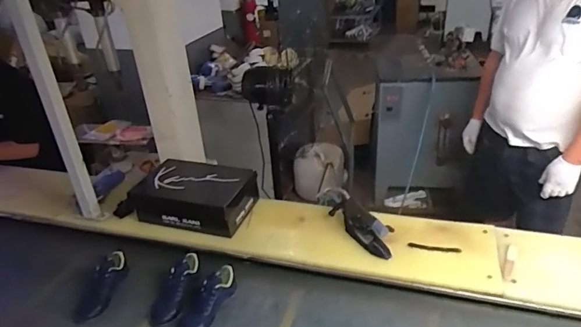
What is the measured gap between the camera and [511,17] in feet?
5.008

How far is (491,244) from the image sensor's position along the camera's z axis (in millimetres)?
1197

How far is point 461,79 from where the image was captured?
2.071 metres

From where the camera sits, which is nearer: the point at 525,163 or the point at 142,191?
the point at 142,191

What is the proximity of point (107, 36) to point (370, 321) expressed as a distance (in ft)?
4.308

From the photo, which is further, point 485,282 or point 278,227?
point 278,227

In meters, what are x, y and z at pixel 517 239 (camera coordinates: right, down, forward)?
(0.641, 0.214, 1.228)

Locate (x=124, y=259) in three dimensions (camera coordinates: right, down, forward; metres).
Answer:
(-0.498, 0.289, 1.305)

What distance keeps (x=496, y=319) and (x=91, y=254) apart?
1207 mm

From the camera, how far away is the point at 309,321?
3.520ft

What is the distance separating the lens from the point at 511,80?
1.473 meters

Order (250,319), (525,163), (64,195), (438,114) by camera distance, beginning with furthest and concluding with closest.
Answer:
1. (438,114)
2. (64,195)
3. (525,163)
4. (250,319)

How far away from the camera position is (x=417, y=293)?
114.0 cm

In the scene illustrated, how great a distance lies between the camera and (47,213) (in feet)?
5.718

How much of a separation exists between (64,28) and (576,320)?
1837 mm

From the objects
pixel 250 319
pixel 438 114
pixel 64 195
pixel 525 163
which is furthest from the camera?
pixel 438 114

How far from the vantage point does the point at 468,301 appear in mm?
1105

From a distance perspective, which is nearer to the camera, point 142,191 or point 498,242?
point 498,242

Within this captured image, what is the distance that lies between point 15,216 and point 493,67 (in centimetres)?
194.4

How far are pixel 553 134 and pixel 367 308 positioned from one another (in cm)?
88.9

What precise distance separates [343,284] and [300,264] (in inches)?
5.58

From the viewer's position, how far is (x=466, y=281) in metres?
1.126

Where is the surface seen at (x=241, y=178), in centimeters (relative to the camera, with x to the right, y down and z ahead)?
(-15.7, 5.0, 140.7)
